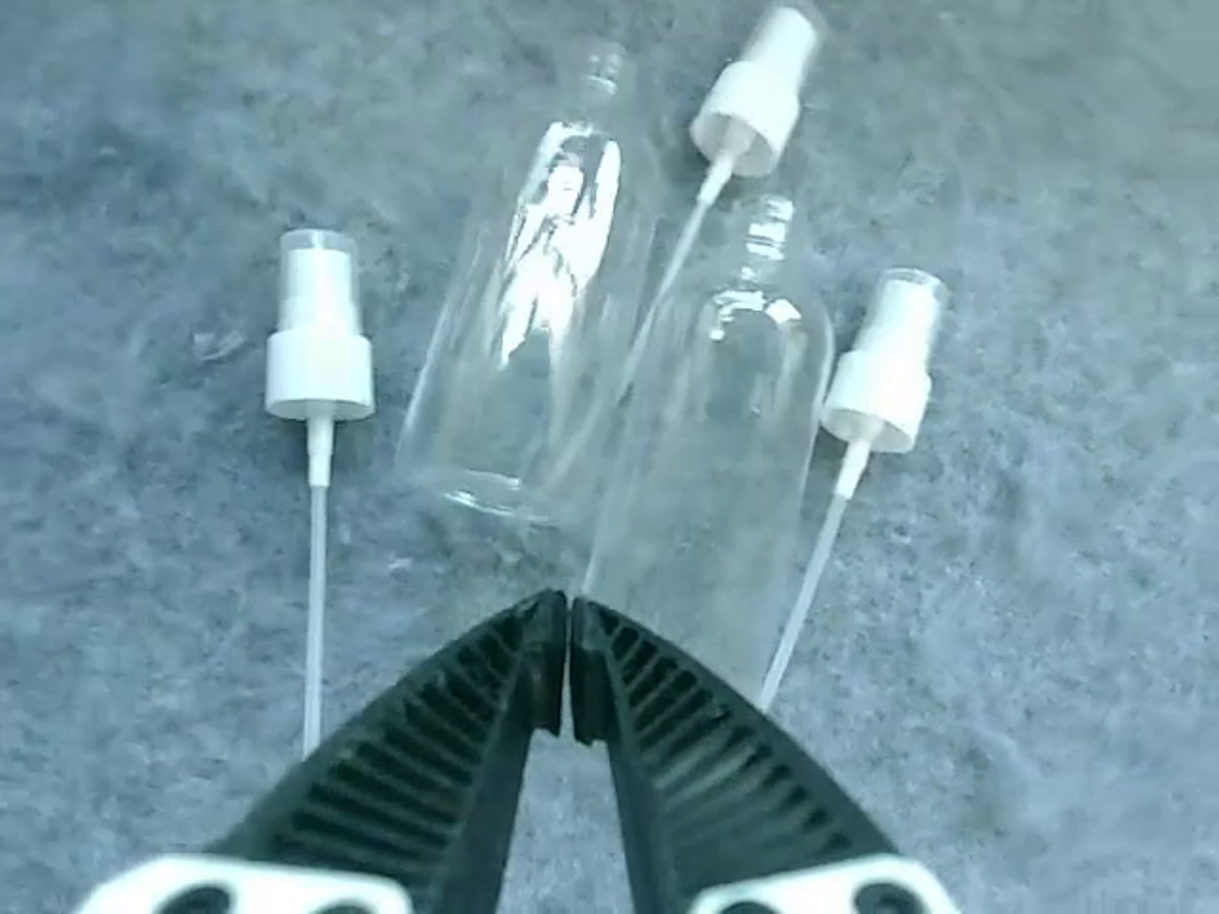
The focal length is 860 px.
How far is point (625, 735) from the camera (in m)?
0.099
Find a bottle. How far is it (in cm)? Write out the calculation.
Position in the image: (699, 515)
Endpoints: (626, 411), (809, 459)
Apparent size = sqrt((809 - 626)^2 + (459 - 411)^2) = 189 px
Real size ≈ 4.7 cm
Distance = focal length * real size / apparent size = 860 * 4.7 / 189 = 21.4 cm
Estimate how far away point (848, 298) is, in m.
0.225
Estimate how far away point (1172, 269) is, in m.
0.238
